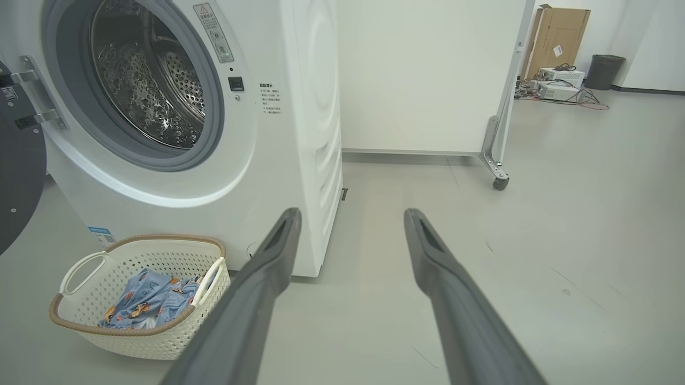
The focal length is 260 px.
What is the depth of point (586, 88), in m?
2.320
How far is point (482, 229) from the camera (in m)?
0.788
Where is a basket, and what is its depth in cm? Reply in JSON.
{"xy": [182, 255], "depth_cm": 60.4}
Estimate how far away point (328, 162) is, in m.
0.697
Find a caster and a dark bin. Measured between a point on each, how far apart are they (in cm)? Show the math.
Caster: pixel (500, 183), depth ≈ 95.4 cm
Dark bin: pixel (607, 63), depth ≈ 214.9 cm
Gap across the image ≈ 209.7 cm
Depth gap = 214.9 − 95.4 = 119.5 cm
Straight-line distance = √(gap across the image² + depth gap²) = √(209.7² + 119.5²) = 241.4 cm
